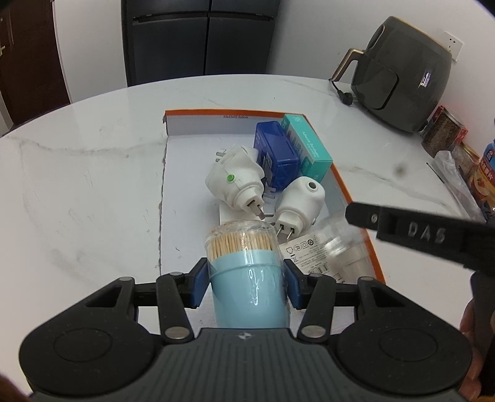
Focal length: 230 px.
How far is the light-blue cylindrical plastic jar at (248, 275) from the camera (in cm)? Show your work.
Actual size ≈ 4.2 cm
Endpoints: (210, 281), (282, 271)
Apparent size = √((282 - 210)² + (281 - 271)²) = 73 px
Distance from the camera = focal length · actual size / apparent size = 230 · 4.2 / 73 = 13.2 cm
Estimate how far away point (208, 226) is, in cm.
23.7
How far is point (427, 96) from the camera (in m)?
0.395
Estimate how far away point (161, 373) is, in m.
0.043
